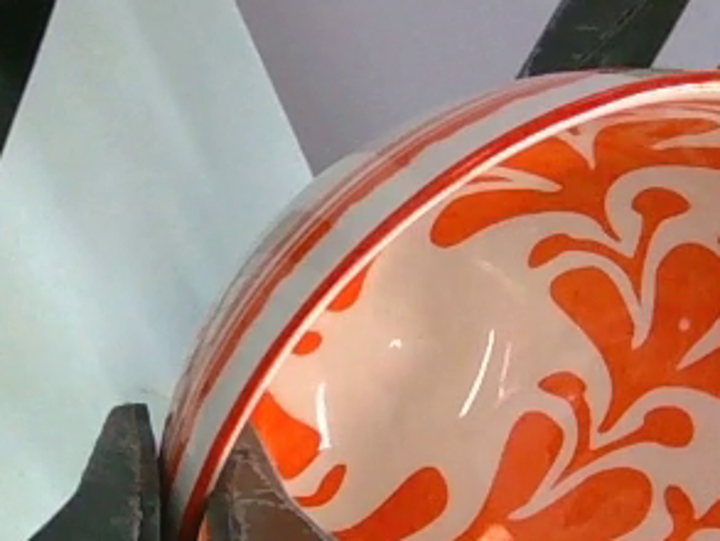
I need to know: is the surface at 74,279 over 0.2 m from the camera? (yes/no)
Yes
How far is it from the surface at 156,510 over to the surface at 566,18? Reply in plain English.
Around 0.165 m.
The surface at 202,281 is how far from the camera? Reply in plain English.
The depth is 0.545 m.
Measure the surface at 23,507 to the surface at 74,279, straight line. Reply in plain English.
My estimate is 0.108 m.
